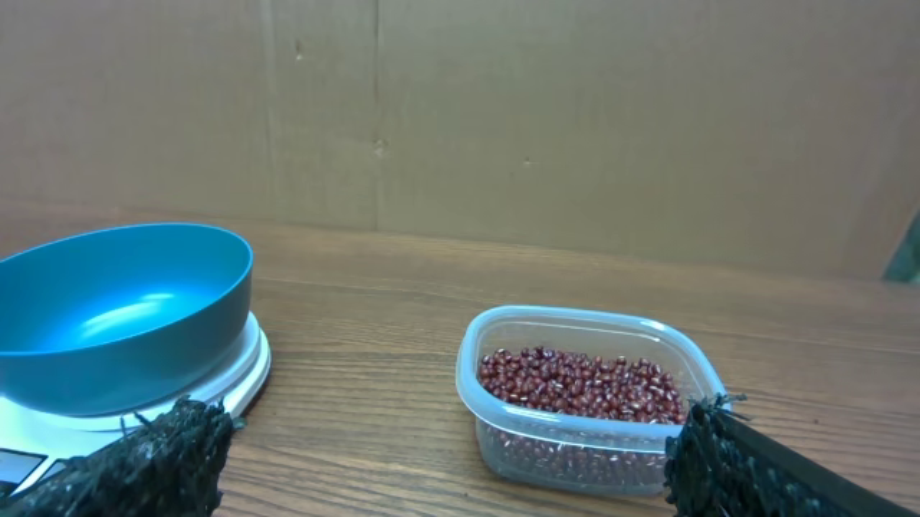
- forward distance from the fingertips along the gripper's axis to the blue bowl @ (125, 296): 250 mm
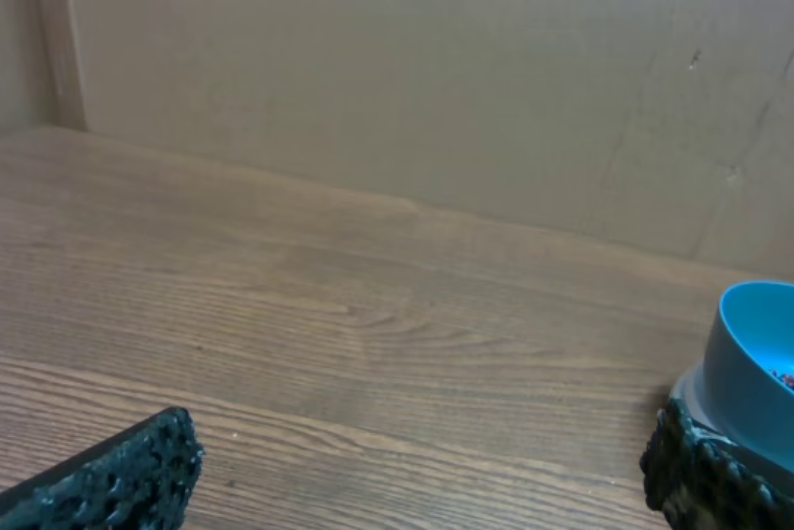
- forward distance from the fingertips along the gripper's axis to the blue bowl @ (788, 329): 228 mm
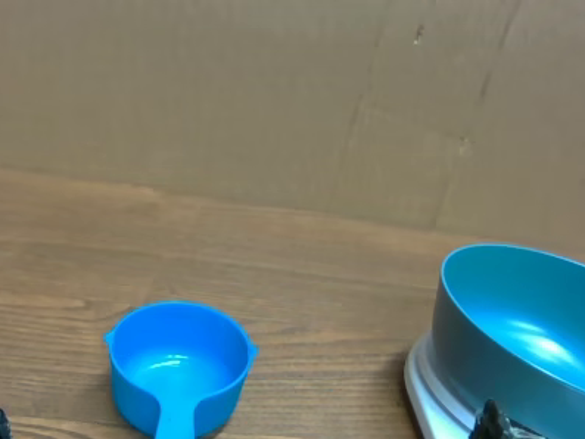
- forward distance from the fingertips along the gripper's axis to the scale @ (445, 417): 165 mm
